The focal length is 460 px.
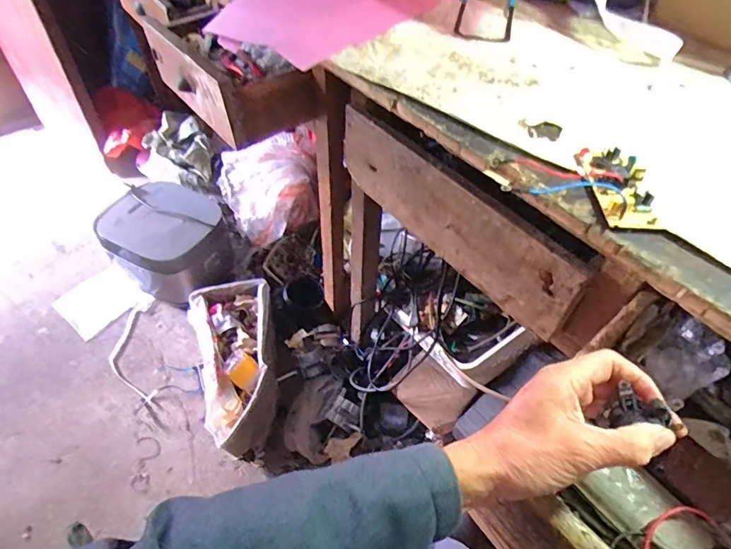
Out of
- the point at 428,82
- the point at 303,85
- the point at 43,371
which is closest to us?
the point at 428,82

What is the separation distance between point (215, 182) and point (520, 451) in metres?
1.150

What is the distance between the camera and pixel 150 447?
1.043m

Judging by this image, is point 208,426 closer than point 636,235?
No

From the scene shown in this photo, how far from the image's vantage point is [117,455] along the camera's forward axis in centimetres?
103.2

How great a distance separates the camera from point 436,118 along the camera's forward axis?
50.8cm

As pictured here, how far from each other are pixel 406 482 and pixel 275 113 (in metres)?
0.647

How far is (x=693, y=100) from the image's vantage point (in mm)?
537

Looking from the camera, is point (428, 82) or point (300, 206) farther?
point (300, 206)

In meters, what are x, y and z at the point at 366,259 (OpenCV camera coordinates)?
(0.002, -0.030, 0.961)

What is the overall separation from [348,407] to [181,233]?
585 millimetres

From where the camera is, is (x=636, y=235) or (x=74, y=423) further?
(x=74, y=423)

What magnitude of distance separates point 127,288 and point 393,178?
3.100 feet

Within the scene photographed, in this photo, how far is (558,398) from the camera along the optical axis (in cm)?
31.7

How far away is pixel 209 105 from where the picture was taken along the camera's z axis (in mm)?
754

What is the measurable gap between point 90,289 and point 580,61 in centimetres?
128.6

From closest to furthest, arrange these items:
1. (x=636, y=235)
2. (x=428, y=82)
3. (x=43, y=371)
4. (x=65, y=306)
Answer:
(x=636, y=235) < (x=428, y=82) < (x=43, y=371) < (x=65, y=306)

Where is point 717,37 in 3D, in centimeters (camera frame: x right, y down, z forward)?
(45.5, -30.7, 59.9)

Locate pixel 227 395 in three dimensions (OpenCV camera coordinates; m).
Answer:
(-0.302, 0.264, 1.012)

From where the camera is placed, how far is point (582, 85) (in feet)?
1.808

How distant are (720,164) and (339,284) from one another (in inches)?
33.57

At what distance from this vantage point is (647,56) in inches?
23.52

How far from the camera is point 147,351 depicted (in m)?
1.174
